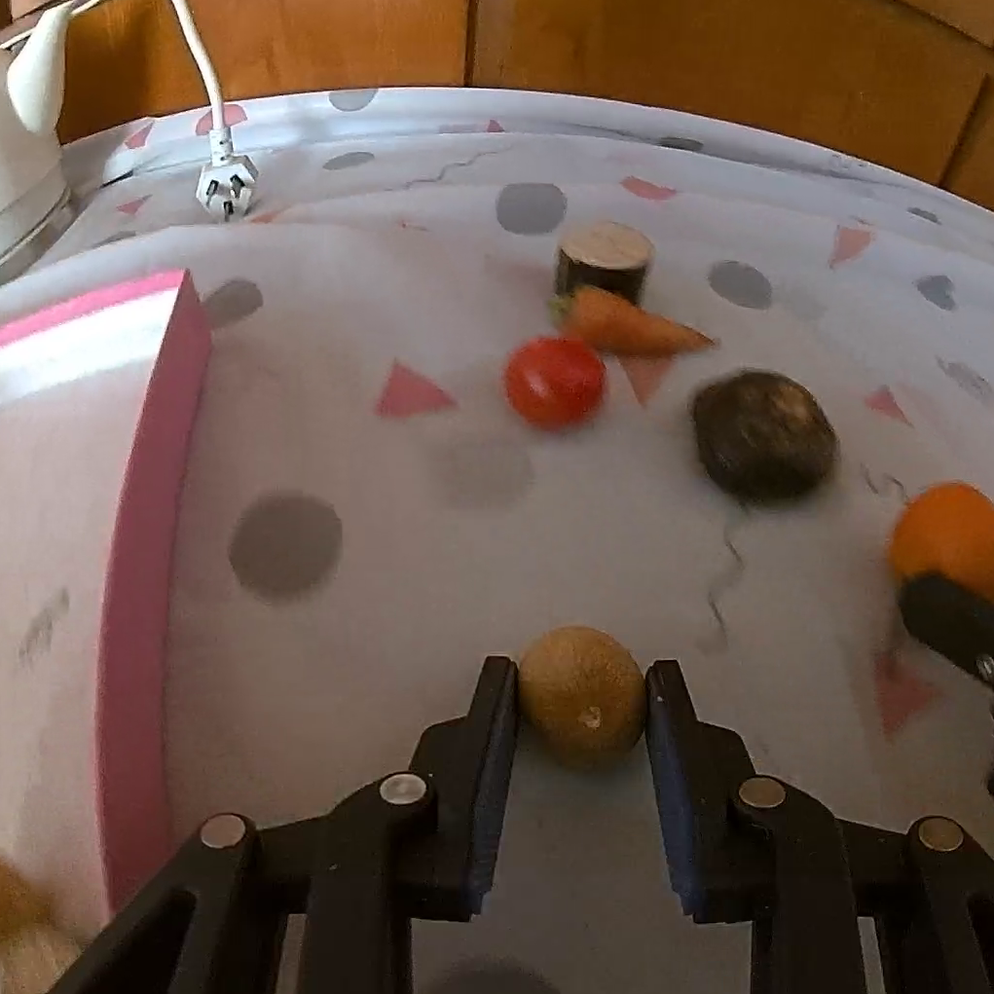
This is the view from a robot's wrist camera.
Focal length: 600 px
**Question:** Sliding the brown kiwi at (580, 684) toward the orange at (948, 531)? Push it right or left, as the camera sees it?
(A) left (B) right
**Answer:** B

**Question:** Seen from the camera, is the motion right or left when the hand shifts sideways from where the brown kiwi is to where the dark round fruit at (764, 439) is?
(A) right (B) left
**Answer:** A

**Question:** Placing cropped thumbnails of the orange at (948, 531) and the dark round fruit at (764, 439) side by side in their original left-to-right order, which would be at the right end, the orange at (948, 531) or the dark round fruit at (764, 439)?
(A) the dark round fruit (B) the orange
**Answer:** B

